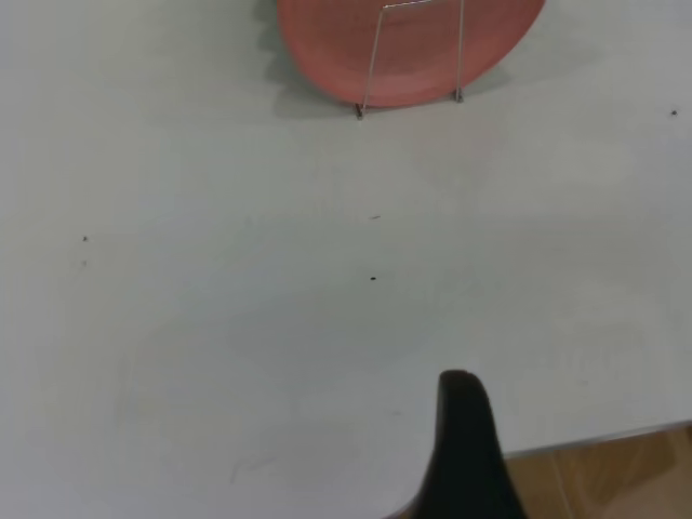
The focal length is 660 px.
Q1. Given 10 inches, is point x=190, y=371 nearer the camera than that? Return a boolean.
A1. false

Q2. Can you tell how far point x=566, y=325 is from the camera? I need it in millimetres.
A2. I'd say 461 millimetres.

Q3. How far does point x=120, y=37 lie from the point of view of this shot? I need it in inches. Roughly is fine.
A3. 23 inches.

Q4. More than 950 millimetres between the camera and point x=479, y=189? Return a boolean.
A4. false

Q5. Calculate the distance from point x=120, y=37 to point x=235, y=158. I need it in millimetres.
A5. Around 168 millimetres.

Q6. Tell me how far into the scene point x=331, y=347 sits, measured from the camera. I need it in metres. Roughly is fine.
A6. 0.45 metres, roughly.

